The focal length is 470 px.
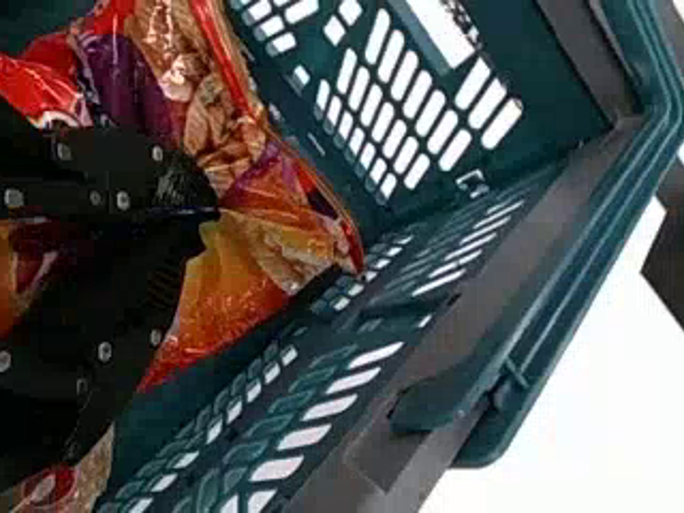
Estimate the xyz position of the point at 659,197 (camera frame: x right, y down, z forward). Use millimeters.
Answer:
(1292, -239, 1823)

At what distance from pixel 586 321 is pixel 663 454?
128 mm

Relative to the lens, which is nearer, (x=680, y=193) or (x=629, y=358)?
(x=629, y=358)

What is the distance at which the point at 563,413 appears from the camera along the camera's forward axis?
0.30 m

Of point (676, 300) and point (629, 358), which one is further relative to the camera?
point (676, 300)

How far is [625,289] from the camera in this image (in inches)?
14.14

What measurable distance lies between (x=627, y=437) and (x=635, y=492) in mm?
39

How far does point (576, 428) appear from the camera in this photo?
0.31m

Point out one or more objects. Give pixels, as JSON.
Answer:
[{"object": "shiny snack bag", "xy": [227, 129]}]

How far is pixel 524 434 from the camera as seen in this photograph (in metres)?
0.29

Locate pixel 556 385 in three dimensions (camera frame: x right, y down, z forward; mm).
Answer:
(145, 88, 307)

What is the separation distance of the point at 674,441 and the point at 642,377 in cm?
6.1

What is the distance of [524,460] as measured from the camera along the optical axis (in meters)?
0.28

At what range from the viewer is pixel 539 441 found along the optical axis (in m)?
0.29

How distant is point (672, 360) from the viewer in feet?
1.23

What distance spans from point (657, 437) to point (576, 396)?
99 mm

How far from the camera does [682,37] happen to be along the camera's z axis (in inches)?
85.37
